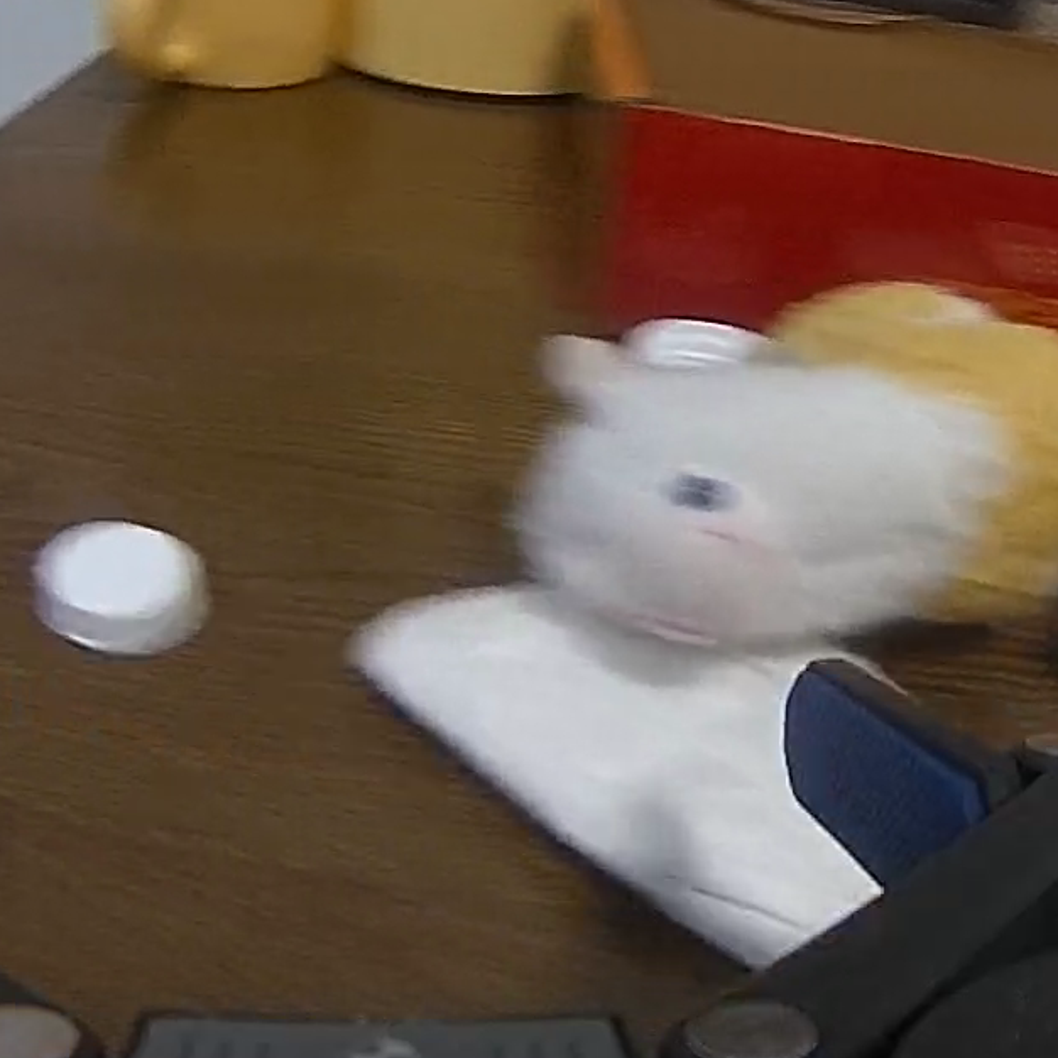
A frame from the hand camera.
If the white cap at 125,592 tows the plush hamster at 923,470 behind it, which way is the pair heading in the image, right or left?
left
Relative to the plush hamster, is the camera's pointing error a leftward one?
yes
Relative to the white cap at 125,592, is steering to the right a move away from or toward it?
away from
